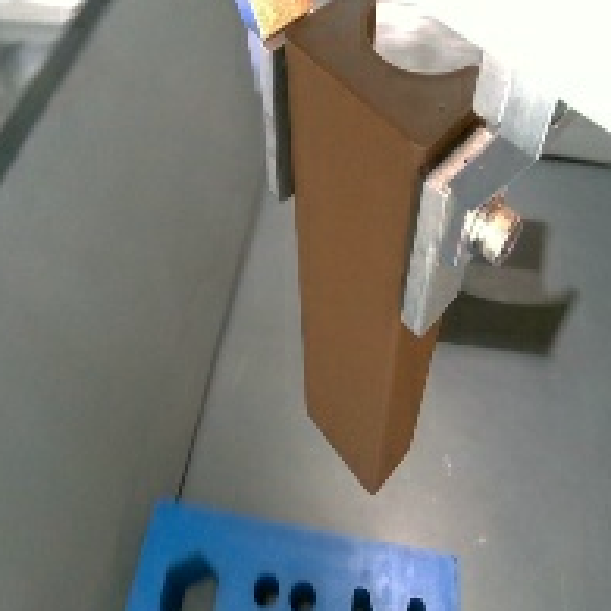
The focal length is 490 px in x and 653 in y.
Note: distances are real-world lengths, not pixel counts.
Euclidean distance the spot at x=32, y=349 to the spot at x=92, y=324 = 48 millimeters
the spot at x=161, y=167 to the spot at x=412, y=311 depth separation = 363 millimeters
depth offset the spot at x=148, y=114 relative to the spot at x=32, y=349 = 129 millimeters
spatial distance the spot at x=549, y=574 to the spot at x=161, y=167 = 446 millimeters
